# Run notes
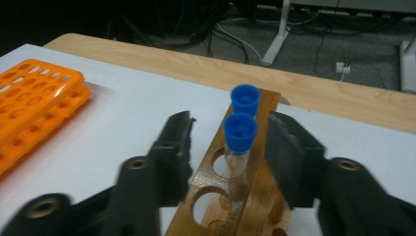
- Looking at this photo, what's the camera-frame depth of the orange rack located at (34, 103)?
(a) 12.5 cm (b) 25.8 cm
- b
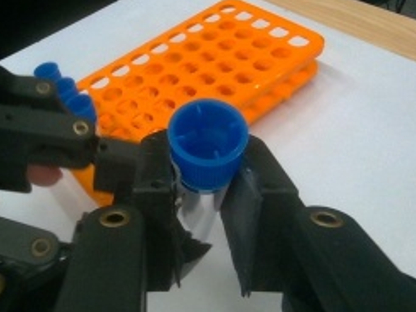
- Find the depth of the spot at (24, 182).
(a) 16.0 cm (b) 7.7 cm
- a
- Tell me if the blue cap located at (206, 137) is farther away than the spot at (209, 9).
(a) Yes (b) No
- b
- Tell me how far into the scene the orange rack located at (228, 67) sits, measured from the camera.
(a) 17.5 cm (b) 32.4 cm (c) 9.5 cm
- b
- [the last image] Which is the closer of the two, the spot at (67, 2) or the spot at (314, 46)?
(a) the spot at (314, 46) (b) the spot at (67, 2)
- a
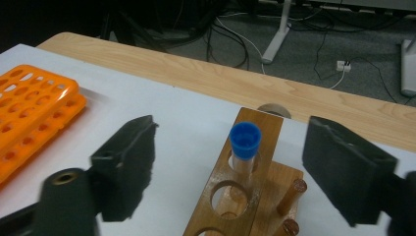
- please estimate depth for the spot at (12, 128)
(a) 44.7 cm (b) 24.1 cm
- b
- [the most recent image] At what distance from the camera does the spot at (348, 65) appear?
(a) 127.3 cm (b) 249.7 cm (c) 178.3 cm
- a
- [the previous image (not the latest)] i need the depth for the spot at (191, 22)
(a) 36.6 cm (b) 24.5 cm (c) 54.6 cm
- a
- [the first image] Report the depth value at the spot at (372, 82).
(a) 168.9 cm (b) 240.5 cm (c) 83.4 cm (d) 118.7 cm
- d
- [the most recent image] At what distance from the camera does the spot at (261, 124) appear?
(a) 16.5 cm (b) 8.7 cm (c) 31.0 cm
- a
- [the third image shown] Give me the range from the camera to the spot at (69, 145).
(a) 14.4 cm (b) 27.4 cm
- b
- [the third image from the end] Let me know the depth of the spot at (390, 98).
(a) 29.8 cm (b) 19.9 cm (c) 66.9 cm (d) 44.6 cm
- a
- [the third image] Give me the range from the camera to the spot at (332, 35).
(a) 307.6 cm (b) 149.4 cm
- b
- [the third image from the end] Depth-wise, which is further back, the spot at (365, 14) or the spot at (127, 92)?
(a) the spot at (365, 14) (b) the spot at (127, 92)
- a
